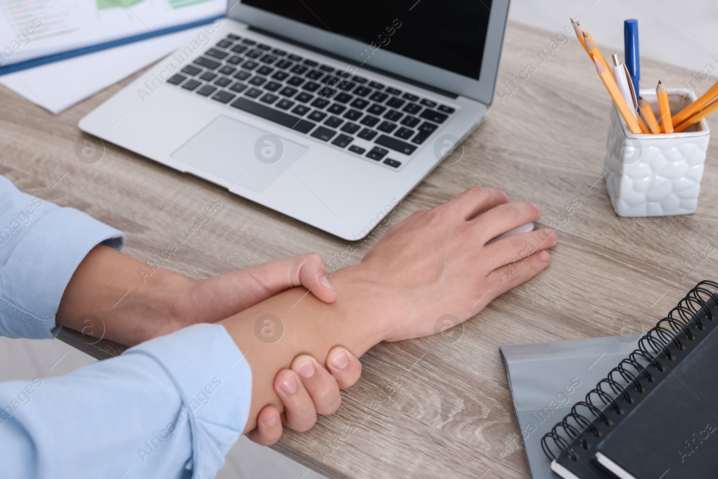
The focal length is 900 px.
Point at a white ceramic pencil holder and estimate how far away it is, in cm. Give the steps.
Location: (655, 163)
Endpoints: (634, 216), (684, 88)
Size in pixels = sqrt((684 - 634)^2 + (216 - 88)^2) = 137 px
Physical size ≈ 12.3 cm
Distance from the camera = focal length * physical size / size in pixels = 900 * 12.3 / 137 = 80.8 cm
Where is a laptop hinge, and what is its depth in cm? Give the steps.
Location: (351, 62)
Endpoints: (247, 28), (457, 97)
Size in pixels = sqrt((457 - 247)^2 + (97 - 28)^2) = 221 px
Physical size ≈ 23.2 cm
Distance from the camera = focal length * physical size / size in pixels = 900 * 23.2 / 221 = 94.5 cm
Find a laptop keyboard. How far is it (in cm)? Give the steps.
Location: (314, 98)
Endpoints: (182, 68), (432, 133)
Size in pixels = sqrt((432 - 182)^2 + (133 - 68)^2) = 258 px
Physical size ≈ 27.2 cm
Distance from the camera = focal length * physical size / size in pixels = 900 * 27.2 / 258 = 94.9 cm
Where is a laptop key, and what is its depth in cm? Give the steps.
Location: (273, 115)
Endpoints: (234, 101), (312, 128)
Size in pixels = sqrt((312 - 234)^2 + (128 - 101)^2) = 83 px
Physical size ≈ 8.5 cm
Distance from the camera = focal length * physical size / size in pixels = 900 * 8.5 / 83 = 92.2 cm
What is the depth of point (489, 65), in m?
0.904
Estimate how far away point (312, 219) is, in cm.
84.3
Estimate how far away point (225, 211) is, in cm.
87.0
